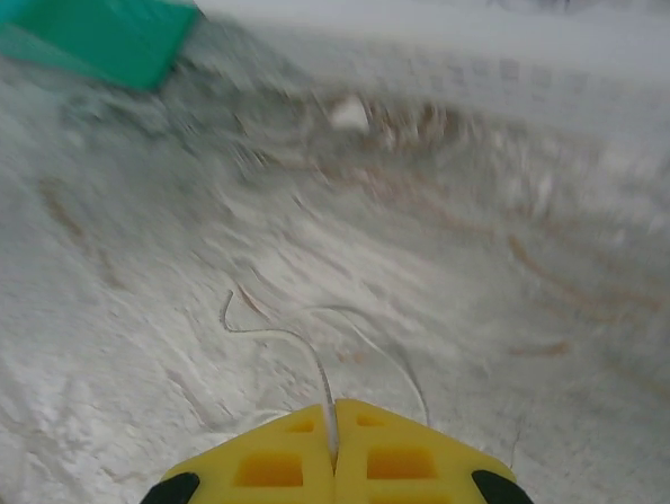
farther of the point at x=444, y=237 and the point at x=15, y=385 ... The point at x=15, y=385
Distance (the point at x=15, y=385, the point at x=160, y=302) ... 11.1 centimetres
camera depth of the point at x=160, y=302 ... 24.3 centimetres
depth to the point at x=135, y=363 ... 23.7 centimetres
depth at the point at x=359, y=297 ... 20.8 centimetres
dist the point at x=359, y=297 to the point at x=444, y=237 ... 4.8 centimetres
